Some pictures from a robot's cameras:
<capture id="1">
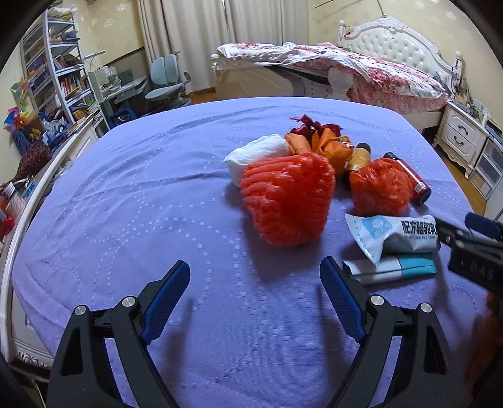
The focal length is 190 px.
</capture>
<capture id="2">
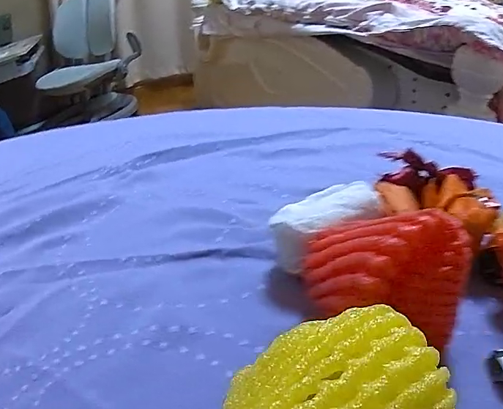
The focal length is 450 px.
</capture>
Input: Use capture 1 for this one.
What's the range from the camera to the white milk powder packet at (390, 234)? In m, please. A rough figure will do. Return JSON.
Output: {"estimate_m": 0.11}
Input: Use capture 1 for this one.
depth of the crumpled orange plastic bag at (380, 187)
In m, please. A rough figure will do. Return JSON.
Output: {"estimate_m": 0.12}
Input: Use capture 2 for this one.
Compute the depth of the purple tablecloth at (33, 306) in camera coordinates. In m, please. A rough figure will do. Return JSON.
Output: {"estimate_m": 0.23}
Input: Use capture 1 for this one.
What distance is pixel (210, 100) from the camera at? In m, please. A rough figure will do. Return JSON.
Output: {"estimate_m": 2.14}
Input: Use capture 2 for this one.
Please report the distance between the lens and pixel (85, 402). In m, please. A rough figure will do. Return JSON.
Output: {"estimate_m": 0.17}
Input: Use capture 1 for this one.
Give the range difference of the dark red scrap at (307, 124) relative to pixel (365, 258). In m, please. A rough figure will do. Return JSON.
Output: {"estimate_m": 0.09}
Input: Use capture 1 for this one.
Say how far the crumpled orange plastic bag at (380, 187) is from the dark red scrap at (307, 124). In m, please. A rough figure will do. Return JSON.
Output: {"estimate_m": 0.13}
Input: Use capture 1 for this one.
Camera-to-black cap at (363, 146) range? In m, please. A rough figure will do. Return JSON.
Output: {"estimate_m": 0.18}
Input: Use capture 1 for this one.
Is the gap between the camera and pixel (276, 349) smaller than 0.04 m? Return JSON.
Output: {"estimate": false}
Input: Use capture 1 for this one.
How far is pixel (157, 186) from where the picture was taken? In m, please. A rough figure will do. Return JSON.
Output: {"estimate_m": 0.20}
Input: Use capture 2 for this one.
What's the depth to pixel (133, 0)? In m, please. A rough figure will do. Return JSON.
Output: {"estimate_m": 2.54}
